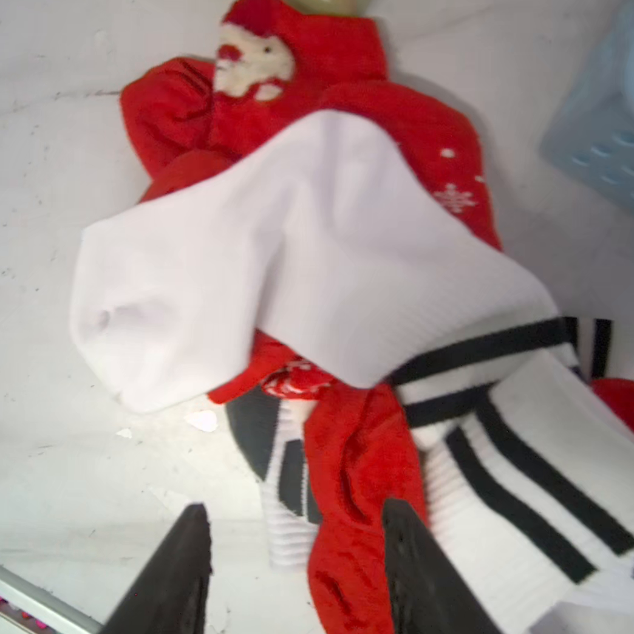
Nudging the banded sock @ <536, 478> sideways with fingers on its right side in the camera's view: away from the gripper or toward the gripper?
toward the gripper
For someone facing the camera, would it be right to tell them the red sock @ <348, 460> is on their left compared to the banded sock @ <536, 478>?
no
If the Santa sock @ <252, 62> tows the red sock @ <348, 460> behind it, which way is the pair heading in the image, left or right?
left
Using the usual image convention with the origin at the top-left corner, which has a greater row index: the banded sock @ <536, 478> or the plain white sock @ <285, 252>?
the banded sock
